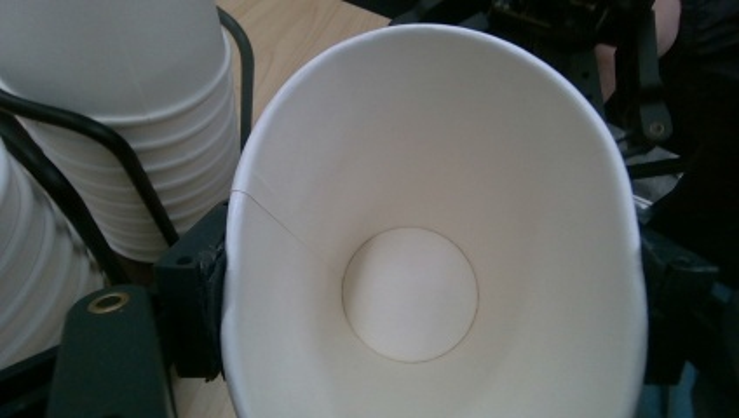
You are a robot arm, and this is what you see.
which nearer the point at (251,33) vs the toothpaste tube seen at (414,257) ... Not in view
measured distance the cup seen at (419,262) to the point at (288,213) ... 7.3cm
